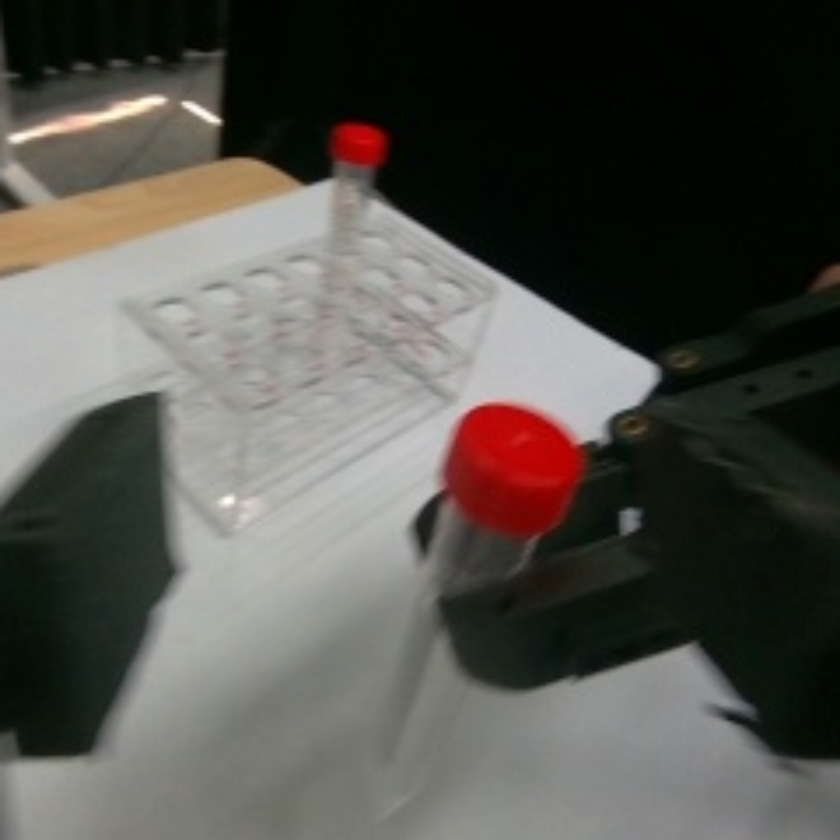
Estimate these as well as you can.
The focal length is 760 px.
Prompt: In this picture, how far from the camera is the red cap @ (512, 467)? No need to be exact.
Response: 5 inches

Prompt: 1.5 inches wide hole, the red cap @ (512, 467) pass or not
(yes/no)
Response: Yes

